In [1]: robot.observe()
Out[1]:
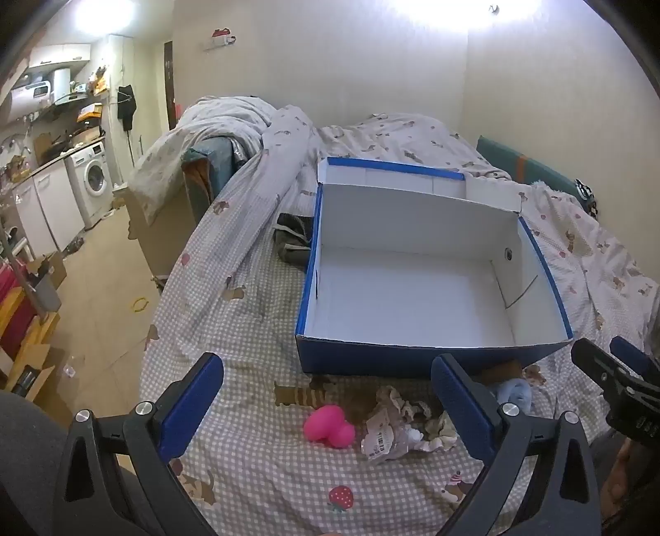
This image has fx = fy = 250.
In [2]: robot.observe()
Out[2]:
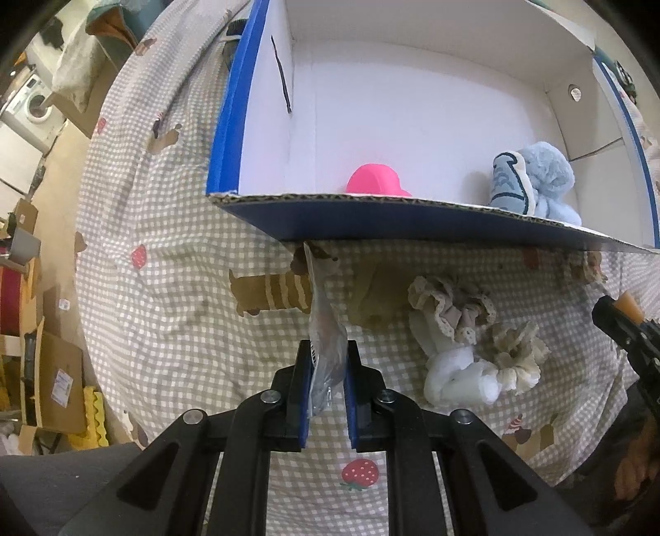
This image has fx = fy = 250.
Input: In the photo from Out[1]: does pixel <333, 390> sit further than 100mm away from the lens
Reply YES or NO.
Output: YES.
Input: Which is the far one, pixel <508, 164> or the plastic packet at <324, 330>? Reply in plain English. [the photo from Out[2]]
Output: That's pixel <508, 164>.
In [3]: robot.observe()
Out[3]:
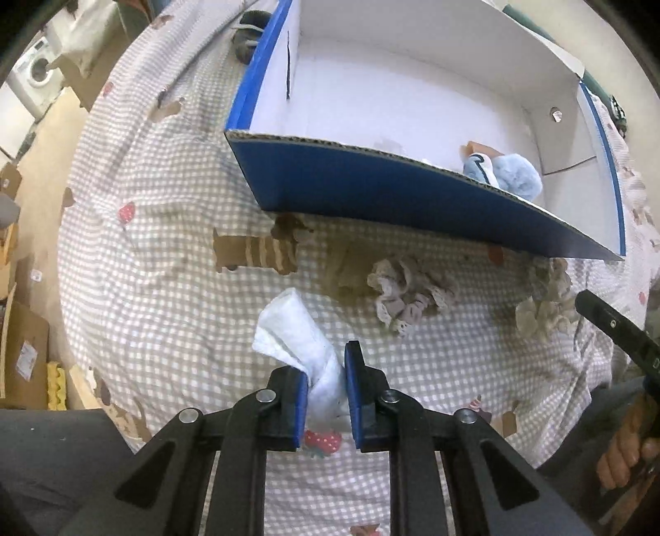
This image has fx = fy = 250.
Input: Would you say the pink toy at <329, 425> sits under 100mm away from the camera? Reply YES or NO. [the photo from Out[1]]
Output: NO.
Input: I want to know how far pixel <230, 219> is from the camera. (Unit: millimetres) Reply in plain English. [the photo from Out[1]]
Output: Pixel <230, 219> sits about 478mm away.
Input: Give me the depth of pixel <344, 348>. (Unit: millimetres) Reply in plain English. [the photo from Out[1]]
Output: About 218mm.
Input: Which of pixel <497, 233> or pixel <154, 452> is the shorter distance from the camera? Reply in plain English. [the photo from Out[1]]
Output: I'd say pixel <154, 452>.
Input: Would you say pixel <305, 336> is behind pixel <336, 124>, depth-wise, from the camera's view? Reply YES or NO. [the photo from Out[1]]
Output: NO.
